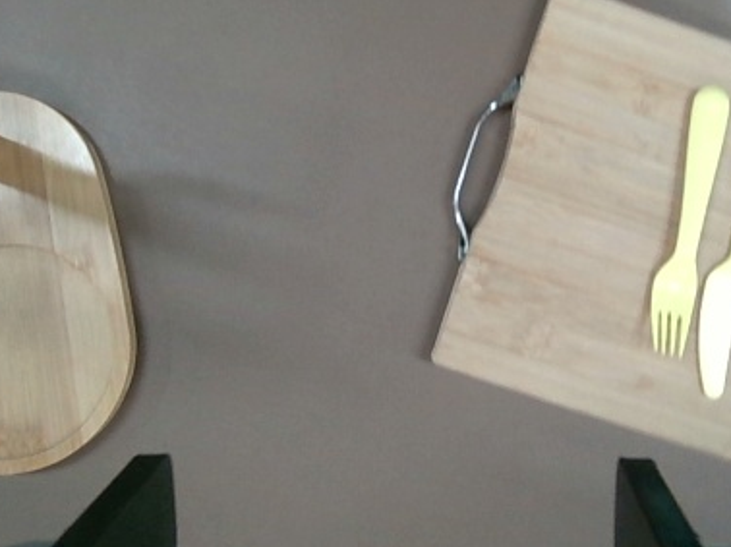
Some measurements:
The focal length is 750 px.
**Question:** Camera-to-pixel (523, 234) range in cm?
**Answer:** 42.7 centimeters.

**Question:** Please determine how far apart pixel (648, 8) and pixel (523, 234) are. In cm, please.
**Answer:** 16.5 centimeters.

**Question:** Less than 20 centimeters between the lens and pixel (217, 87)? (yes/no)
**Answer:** No.

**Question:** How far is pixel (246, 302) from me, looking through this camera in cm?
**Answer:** 45.0 centimeters.

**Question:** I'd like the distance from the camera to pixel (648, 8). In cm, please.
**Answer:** 43.9 centimeters.

